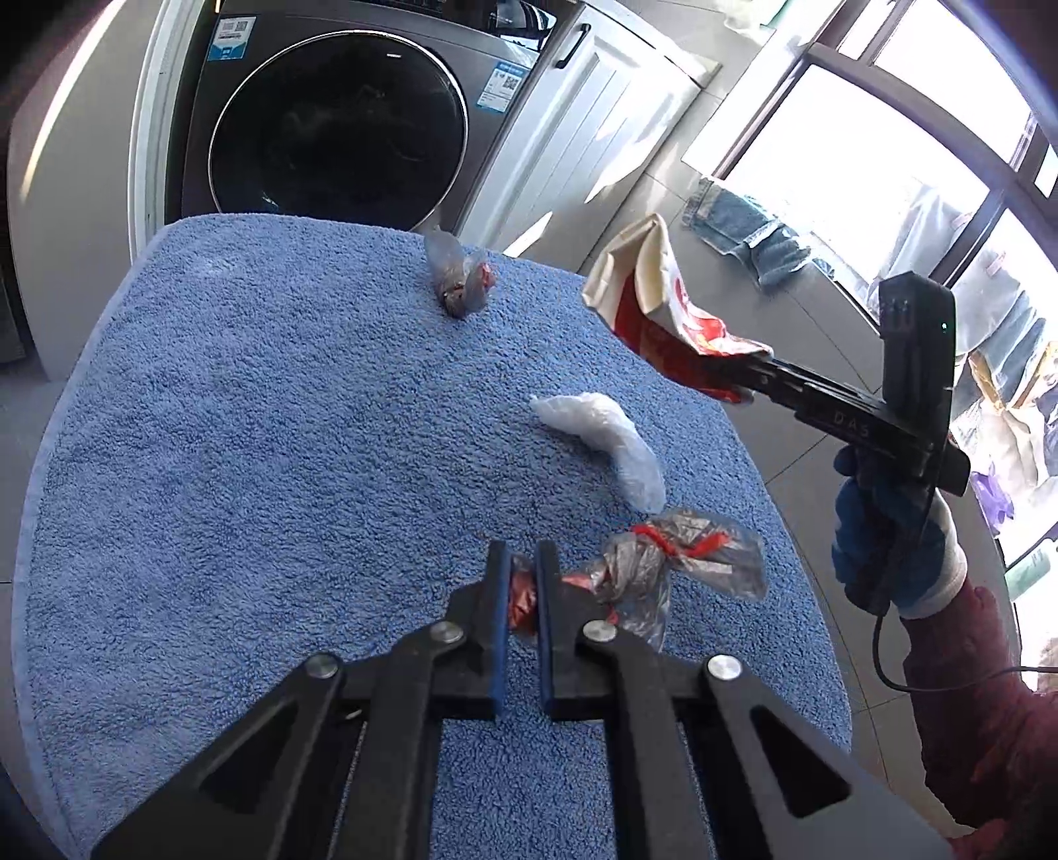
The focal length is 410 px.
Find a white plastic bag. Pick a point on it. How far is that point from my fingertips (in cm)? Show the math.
Where the fingertips would meet: at (522, 551), depth ≈ 13.1 cm
White plastic bag: at (596, 416), depth ≈ 26.4 cm
Forward = object depth - fingertip depth = 26.4 - 13.1 = 13.3 cm
Right of the fingertips ≈ 4.9 cm
Down from the fingertips ≈ -5.4 cm
Straight-line distance = √(forward² + right² + down²) = √(13.3² + 4.9² + (-5.4)²) = 15.2 cm
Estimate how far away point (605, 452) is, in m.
0.285
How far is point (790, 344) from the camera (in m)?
0.656
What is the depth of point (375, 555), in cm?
17.2
